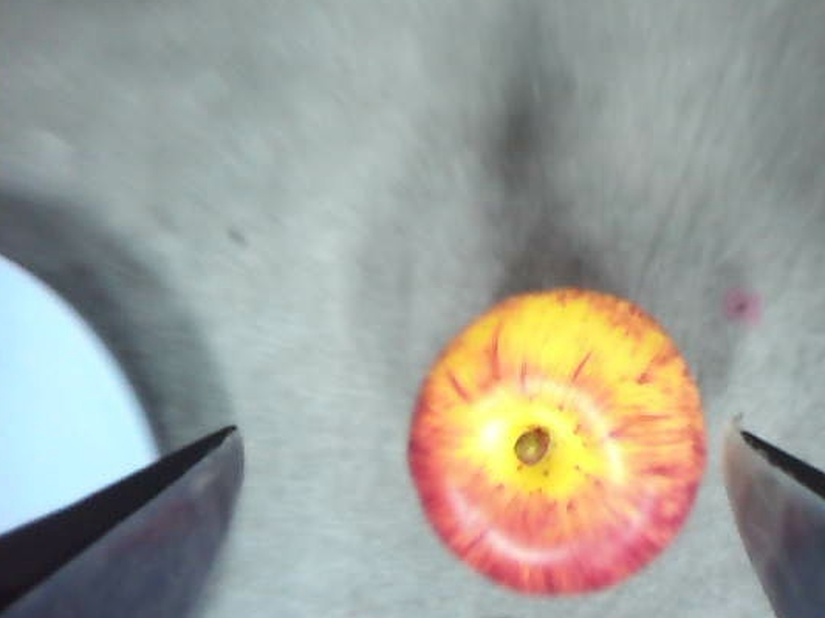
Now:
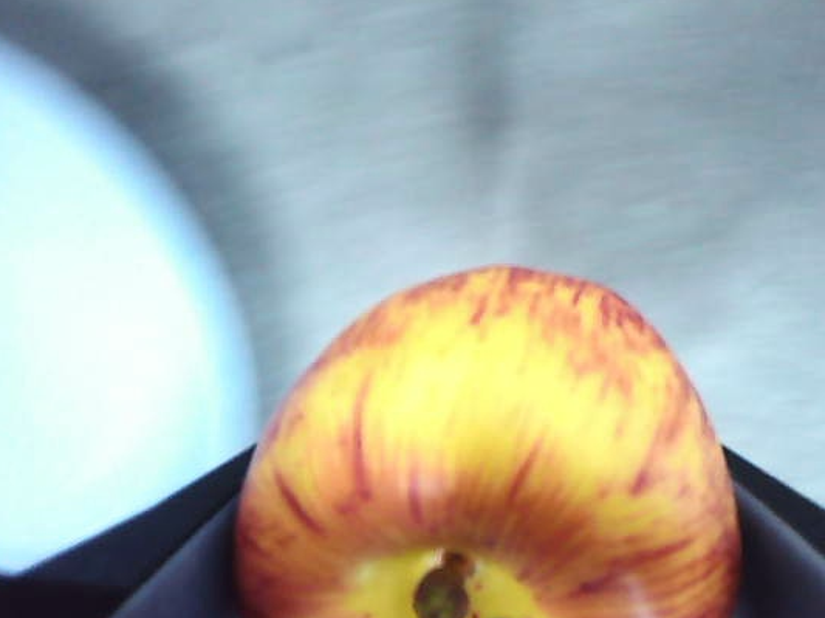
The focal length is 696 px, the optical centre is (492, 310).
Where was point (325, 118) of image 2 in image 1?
[272, 288]
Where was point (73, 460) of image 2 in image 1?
hidden
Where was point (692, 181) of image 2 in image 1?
hidden
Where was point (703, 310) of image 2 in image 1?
hidden
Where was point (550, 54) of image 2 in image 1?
[450, 230]
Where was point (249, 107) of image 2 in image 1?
[212, 282]
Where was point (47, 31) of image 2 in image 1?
[56, 230]
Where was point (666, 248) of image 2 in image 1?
hidden
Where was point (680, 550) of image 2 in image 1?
moved
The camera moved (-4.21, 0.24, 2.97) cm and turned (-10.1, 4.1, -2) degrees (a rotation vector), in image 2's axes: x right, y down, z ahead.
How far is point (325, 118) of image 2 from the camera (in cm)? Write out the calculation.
Match in image 1: (272, 288)
Lens distortion: small
With the camera's turn undone = (272, 288) rotated by (10.1, -4.1, 2) degrees = (213, 152)
Disparity in x = 213 − 325 = -112 px
Pixels from centre = 213 − 492 = -279 px
Depth = (focal length × move right − pixels from centre × move ahead) / disparity = (696 × (-4.21) − (-279) × 2.97) / (-112) = (-2930.16 − (-828.63)) / (-112) = -2101.53 / (-112) = 18.8 cm
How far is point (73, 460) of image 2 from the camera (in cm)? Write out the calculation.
Match in image 1: hidden, so can't triangulate
Depth by eye ≈ 21.8 cm
